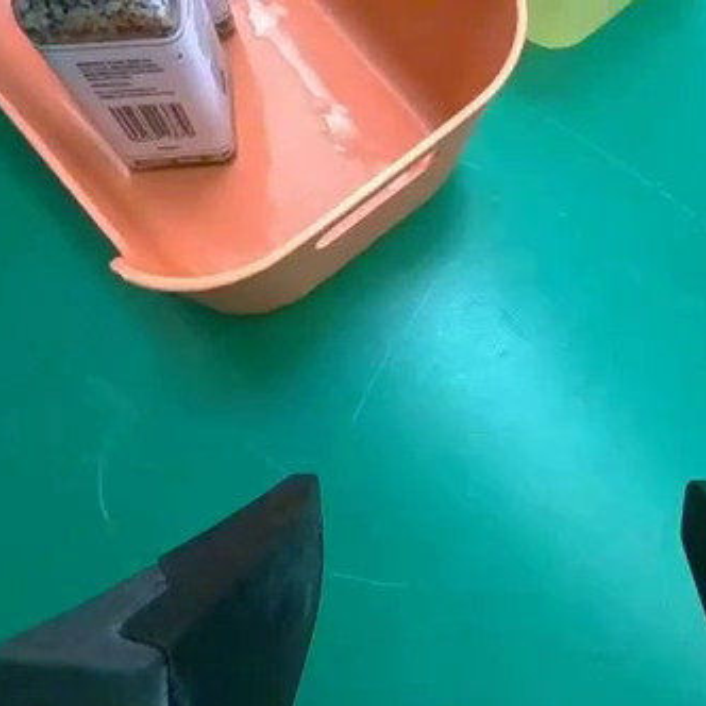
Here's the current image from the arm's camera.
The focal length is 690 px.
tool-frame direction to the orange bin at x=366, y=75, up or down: up
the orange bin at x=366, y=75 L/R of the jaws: left
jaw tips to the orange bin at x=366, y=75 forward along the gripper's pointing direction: 20.8 cm
